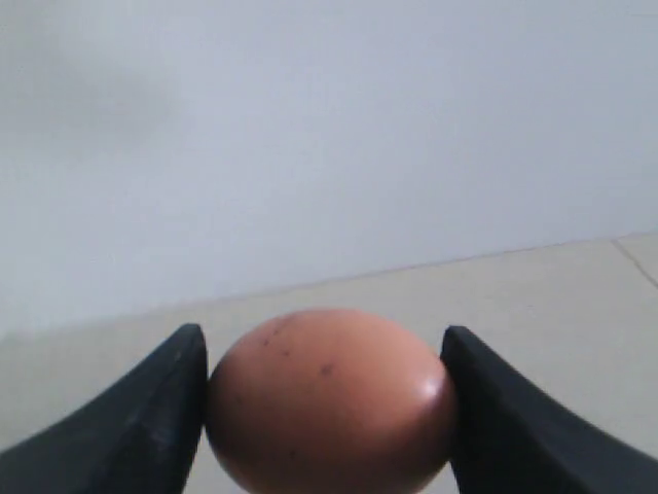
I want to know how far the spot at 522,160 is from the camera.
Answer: 43.9cm
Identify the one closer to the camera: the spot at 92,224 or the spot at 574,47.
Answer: The spot at 574,47
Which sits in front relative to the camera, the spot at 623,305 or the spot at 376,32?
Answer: The spot at 376,32
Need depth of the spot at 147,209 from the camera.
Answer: 43.7cm
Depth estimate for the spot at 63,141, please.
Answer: 39.6cm
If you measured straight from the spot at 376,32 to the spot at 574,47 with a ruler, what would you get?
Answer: 14.8cm
